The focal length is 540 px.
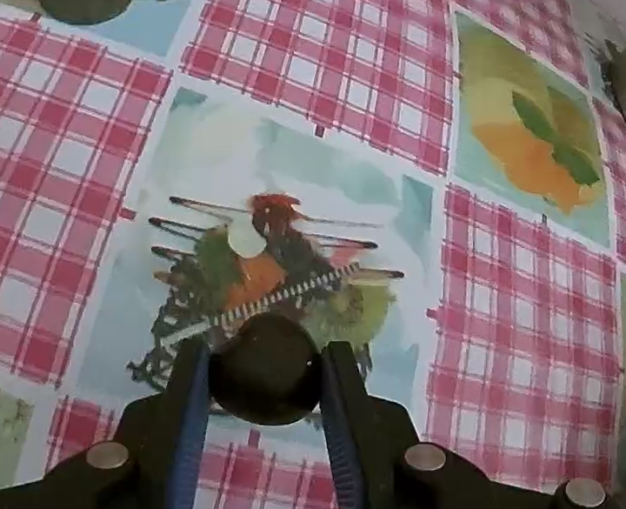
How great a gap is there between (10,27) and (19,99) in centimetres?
3.5

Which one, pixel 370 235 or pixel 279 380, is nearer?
pixel 279 380

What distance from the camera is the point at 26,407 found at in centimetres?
13.5

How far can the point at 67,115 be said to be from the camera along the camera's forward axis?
16.7 cm

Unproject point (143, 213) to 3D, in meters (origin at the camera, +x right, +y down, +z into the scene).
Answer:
(-0.056, -0.013, 0.169)

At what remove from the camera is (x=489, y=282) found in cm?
21.8

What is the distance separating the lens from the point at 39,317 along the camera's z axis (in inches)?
5.72

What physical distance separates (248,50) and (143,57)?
1.74 inches

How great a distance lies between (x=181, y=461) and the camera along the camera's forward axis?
8.2 centimetres

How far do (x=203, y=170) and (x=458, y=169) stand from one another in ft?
0.377

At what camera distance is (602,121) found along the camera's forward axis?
0.305 m

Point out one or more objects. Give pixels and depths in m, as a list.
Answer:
- small dark plum [262, 377]: 0.116 m

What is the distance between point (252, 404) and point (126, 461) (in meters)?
0.043

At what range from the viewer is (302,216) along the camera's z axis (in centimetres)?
19.3

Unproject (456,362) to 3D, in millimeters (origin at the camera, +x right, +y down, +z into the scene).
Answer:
(56, 42, 200)

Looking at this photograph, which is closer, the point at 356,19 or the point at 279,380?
the point at 279,380

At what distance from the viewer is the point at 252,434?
0.162 m

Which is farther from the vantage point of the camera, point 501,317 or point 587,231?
point 587,231
